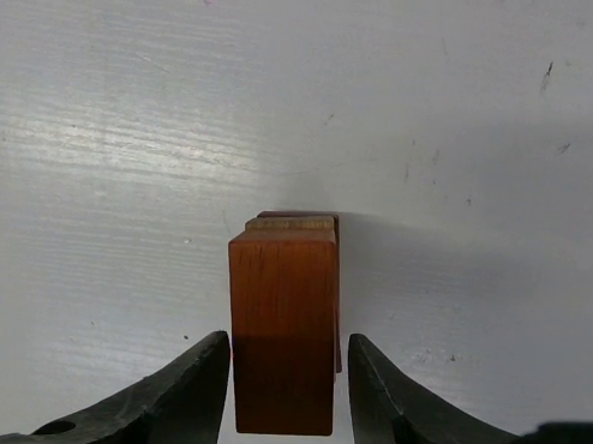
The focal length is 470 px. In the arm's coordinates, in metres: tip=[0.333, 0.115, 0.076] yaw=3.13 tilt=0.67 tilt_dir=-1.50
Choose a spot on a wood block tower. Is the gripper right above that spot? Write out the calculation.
Wood block tower: at (285, 325)
Spot straight below the gripper: (286, 345)
Offset right in the image ≈ 0.002 m
Offset up in the image ≈ 0.010 m
Image right, in the arm's axes = (cos(yaw), sin(yaw)) = (cos(3.13), sin(3.13)) = (-1.000, 0.012)
Image up, in the arm's axes = (-sin(yaw), cos(yaw)) = (-0.012, -1.000)
Move = offset right × image right + offset up × image up = 0.002 × (-1.000, 0.012) + 0.010 × (-0.012, -1.000) = (-0.002, -0.010) m
New position = tip + move = (0.333, 0.115) + (-0.002, -0.010) = (0.331, 0.105) m
Length of the move = √((-0.002)² + (-0.010)²) = 0.010 m
Lined up (within 0.02 m)? 0.010 < 0.02, so yes
